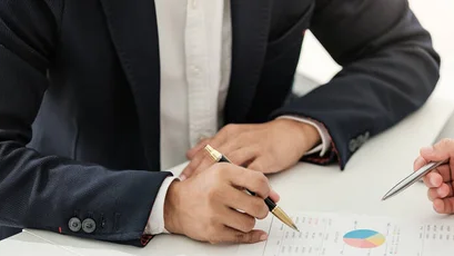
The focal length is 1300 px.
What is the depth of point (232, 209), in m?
1.384
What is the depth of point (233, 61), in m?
1.679
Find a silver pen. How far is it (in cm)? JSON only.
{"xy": [413, 178], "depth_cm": 146.5}
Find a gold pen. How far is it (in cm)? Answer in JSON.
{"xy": [268, 199], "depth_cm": 140.0}
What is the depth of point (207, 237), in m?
1.379
